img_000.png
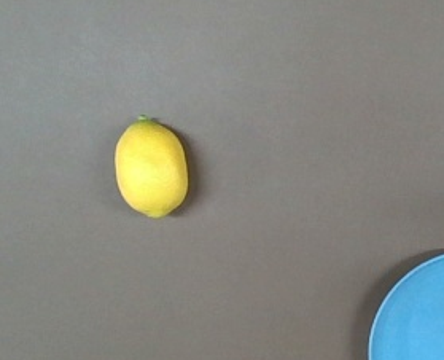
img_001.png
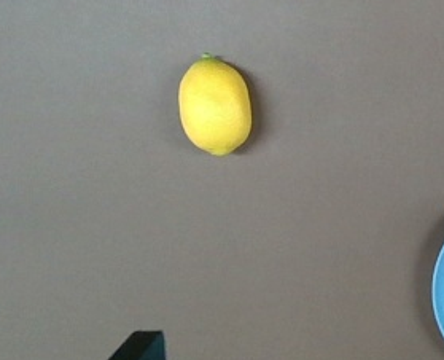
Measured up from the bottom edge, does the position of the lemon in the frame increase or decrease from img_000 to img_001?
Increase.
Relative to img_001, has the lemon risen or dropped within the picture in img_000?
Dropped.
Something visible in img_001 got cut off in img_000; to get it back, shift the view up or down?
Down.
